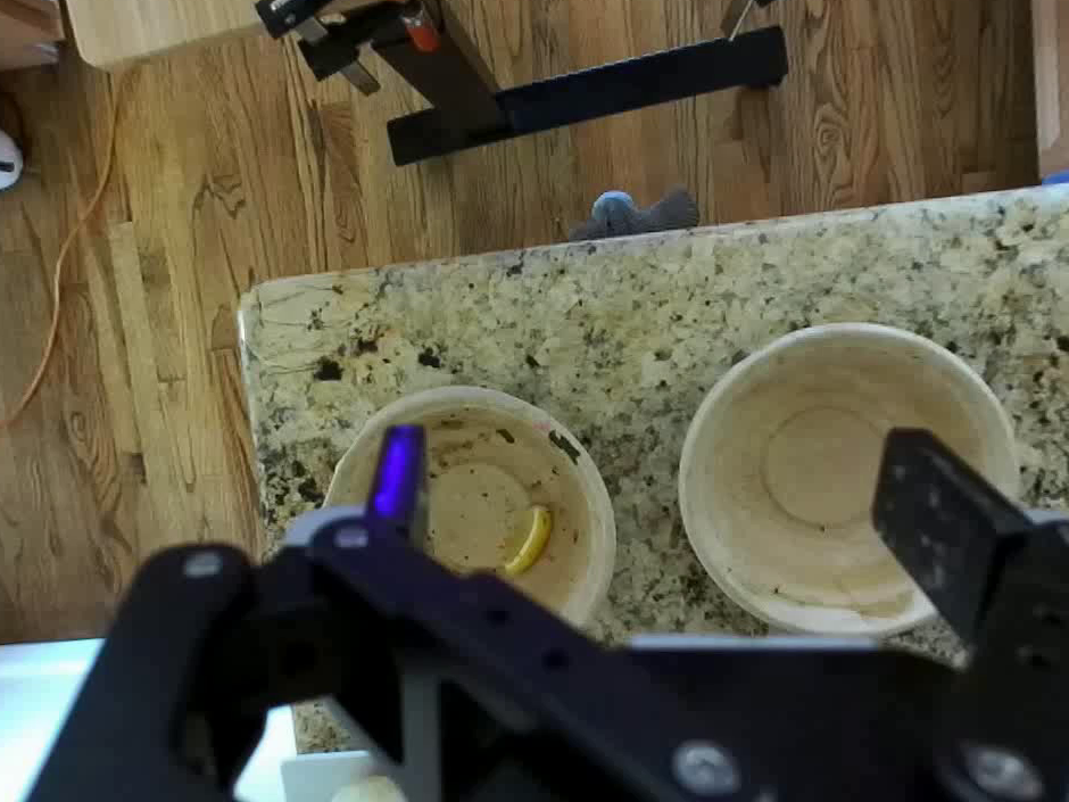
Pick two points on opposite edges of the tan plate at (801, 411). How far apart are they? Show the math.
True size: about 20.8 cm
Edges: (749, 610), (930, 341)
Size in pixels = sqrt((930 - 749)^2 + (610 - 341)^2) = 324 px
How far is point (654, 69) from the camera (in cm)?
145.5
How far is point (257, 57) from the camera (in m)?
1.762
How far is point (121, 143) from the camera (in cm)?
186.3
